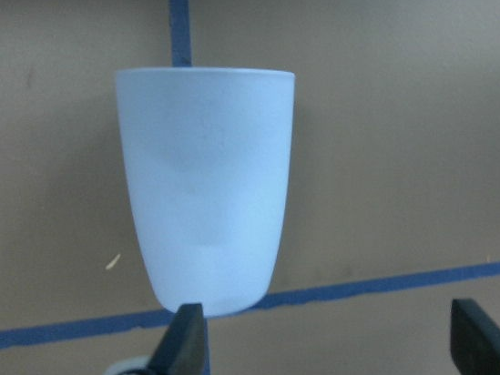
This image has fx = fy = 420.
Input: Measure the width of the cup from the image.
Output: Approx. 6.8 cm.
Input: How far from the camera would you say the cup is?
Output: Approx. 16.3 cm.
